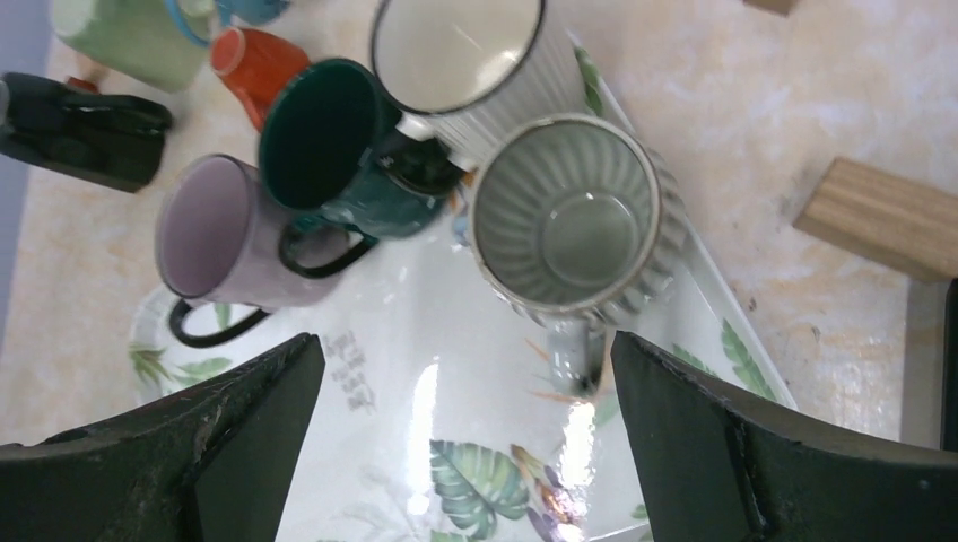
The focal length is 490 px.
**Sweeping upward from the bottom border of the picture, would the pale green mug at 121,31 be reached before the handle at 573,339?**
No.

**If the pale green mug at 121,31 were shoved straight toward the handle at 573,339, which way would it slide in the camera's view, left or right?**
Right.

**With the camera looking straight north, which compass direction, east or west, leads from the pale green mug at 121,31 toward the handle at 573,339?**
East.

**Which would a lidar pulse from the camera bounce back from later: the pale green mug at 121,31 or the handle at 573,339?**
The pale green mug.

